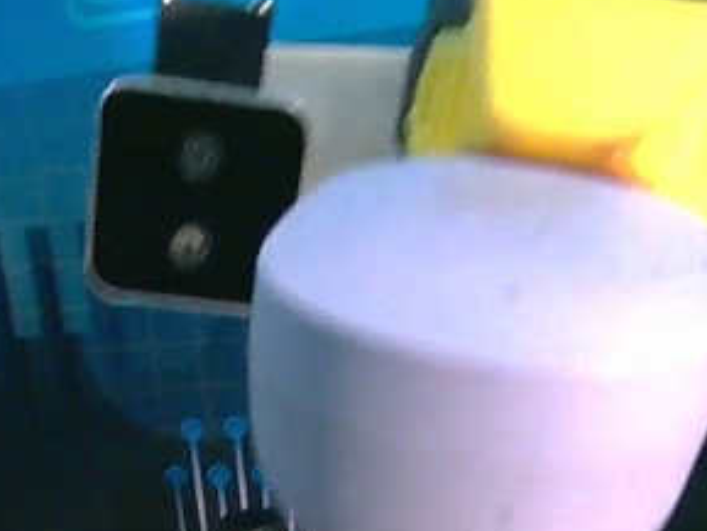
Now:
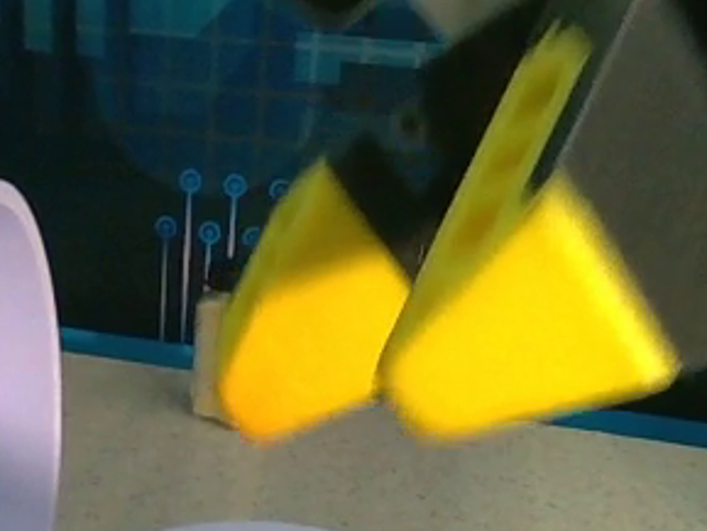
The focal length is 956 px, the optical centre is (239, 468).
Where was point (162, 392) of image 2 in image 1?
out of view
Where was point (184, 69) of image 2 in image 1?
[168, 330]
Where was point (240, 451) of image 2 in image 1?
out of view
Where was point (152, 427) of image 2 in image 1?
out of view
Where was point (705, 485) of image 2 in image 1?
out of view
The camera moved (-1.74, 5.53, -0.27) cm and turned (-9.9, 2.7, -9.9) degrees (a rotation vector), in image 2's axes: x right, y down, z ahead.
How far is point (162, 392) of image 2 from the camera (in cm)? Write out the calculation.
In image 1: out of view, so can't triangulate
Estimated depth ≈ 69.0 cm
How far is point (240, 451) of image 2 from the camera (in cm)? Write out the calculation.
In image 1: out of view, so can't triangulate
Estimated depth ≈ 61.1 cm
